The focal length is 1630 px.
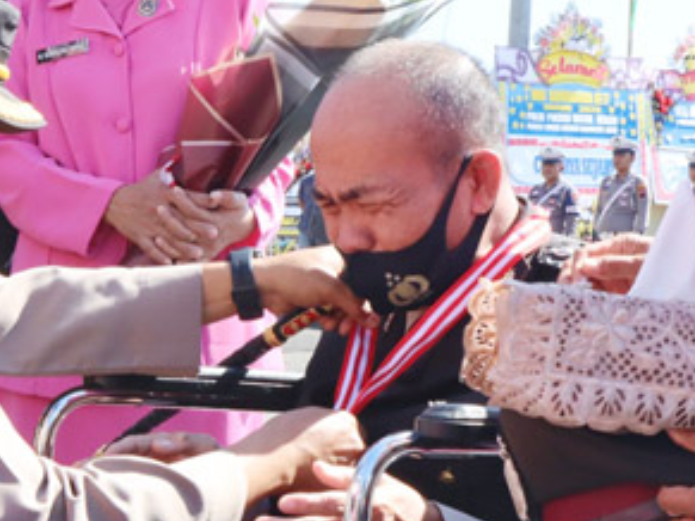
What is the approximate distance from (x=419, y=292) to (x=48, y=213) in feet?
3.45

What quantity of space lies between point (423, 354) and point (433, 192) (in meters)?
0.27

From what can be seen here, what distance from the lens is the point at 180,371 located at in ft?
9.28

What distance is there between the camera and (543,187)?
23329 millimetres

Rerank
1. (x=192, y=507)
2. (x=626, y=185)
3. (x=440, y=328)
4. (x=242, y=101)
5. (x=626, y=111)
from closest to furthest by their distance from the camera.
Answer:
(x=192, y=507), (x=440, y=328), (x=242, y=101), (x=626, y=185), (x=626, y=111)

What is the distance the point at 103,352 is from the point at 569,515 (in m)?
1.37

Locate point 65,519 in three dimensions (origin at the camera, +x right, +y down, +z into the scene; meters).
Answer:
(-0.34, 0.31, 1.92)

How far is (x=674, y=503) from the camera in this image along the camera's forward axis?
61.2 inches

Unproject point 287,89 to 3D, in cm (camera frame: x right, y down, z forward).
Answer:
(-12, -33, 319)

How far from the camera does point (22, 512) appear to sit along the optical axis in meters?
1.87

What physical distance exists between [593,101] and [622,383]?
25.2 m

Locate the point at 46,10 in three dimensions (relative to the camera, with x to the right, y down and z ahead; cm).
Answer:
(-68, -56, 367)

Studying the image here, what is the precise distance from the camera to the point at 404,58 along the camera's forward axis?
278cm

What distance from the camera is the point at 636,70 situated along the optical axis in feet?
89.3

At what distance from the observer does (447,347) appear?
2.76 m

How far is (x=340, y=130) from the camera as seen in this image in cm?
276

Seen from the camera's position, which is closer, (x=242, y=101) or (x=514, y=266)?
(x=514, y=266)

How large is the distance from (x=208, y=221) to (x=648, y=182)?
20451 millimetres

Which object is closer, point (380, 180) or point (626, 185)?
point (380, 180)

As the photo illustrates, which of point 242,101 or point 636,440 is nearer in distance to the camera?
point 636,440

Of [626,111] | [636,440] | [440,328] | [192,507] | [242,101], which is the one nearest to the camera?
[636,440]

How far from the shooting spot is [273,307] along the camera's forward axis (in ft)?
9.28

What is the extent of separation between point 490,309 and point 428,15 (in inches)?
58.0
